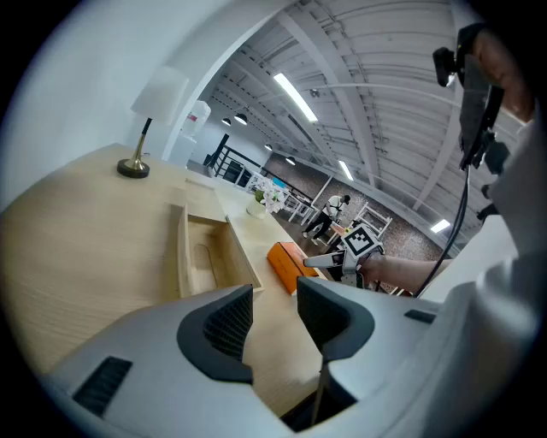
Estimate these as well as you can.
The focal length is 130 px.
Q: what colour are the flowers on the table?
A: the flowers are white.
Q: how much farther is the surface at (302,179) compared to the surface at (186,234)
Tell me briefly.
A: 4.91 meters.
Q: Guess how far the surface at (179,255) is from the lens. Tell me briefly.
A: Somewhere near 0.21 meters.
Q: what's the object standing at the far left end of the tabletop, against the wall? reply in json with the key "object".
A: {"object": "table lamp"}
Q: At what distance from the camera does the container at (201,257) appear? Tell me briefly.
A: 0.27 meters.
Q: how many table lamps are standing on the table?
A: just one
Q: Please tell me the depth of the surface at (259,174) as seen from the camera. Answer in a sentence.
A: That's 2.90 meters.
